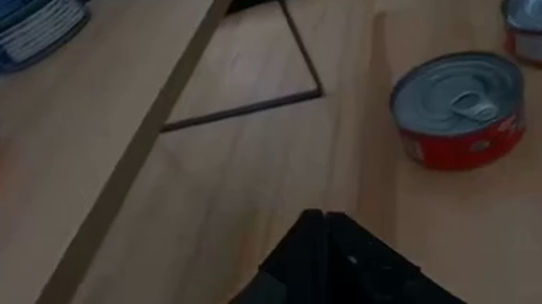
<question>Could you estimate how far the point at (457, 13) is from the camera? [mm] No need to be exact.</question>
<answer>426 millimeters</answer>
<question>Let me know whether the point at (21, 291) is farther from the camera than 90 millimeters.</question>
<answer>Yes</answer>
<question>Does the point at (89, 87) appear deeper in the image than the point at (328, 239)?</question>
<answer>Yes</answer>
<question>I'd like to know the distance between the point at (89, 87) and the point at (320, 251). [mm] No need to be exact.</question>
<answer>214 millimeters</answer>
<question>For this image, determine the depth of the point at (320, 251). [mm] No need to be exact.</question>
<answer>83 millimeters</answer>
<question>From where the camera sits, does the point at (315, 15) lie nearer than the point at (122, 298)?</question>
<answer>No</answer>
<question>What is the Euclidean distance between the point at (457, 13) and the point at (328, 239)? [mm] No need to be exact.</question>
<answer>401 millimeters</answer>
